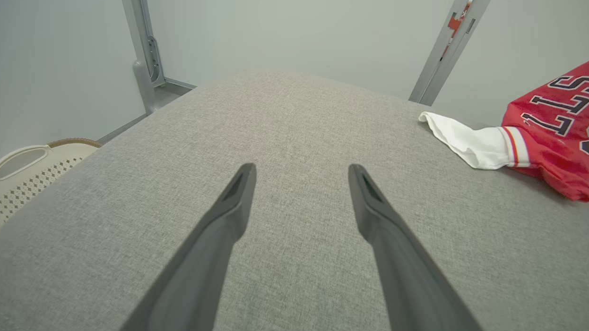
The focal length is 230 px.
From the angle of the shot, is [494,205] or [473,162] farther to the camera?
[473,162]

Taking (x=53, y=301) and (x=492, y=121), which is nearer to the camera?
(x=53, y=301)

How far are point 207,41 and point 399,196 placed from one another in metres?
0.867

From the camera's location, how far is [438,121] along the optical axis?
0.316 meters

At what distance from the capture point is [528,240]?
0.207 m

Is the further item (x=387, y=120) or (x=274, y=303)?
(x=387, y=120)

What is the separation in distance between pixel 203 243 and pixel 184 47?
1004 millimetres

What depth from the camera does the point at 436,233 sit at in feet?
0.665

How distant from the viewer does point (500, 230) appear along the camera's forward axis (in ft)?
0.693

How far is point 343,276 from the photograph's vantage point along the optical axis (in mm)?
172

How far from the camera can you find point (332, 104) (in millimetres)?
352

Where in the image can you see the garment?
(556, 134)

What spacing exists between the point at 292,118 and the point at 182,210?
0.581ft

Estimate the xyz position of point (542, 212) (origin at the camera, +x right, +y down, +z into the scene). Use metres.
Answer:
(0.265, 0.051, 0.234)

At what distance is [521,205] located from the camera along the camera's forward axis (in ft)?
0.779

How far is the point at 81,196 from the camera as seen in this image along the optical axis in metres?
0.196

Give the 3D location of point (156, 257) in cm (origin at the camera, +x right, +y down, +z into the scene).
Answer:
(-10.0, 6.7, 16.7)

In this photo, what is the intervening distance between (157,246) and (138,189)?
6.3 centimetres
